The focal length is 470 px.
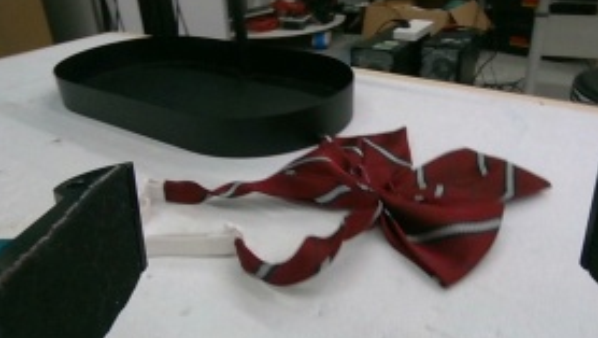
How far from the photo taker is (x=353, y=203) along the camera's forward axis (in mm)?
248

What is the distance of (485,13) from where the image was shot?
106.09 inches

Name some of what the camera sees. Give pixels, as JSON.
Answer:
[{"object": "bow tie", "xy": [394, 194]}]

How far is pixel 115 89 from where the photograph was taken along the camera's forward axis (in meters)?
0.46

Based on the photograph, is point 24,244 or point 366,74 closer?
point 24,244

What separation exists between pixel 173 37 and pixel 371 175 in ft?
1.08

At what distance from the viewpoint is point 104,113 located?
1.231 feet

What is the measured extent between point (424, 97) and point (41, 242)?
371mm

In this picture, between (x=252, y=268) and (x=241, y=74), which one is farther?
(x=241, y=74)

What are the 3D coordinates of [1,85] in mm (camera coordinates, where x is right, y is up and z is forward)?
(-311, 88, 493)

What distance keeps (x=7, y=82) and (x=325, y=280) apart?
45.2cm

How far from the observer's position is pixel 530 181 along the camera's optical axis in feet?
0.84

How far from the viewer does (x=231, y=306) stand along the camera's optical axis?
198 millimetres

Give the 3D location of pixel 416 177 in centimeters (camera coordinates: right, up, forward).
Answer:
(6.9, -0.5, 27.3)

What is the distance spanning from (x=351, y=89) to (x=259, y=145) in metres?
0.09

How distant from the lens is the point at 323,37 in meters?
2.84

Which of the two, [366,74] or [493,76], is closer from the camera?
[366,74]

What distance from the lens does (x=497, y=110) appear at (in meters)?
0.36
